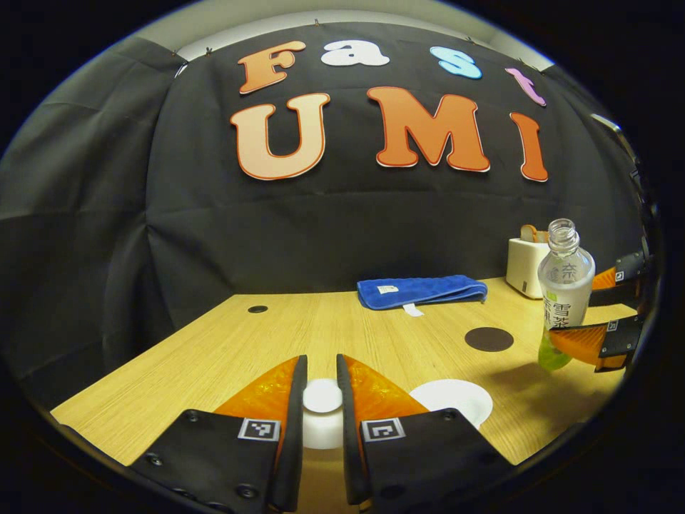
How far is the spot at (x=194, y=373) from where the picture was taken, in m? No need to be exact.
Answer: 0.25
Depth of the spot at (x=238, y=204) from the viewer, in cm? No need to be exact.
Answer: 63
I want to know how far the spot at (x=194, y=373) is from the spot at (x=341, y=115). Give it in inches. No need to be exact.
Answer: 31
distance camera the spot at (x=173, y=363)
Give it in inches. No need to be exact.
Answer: 10
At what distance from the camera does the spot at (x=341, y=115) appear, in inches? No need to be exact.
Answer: 22
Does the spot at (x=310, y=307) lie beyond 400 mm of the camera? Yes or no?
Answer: Yes.
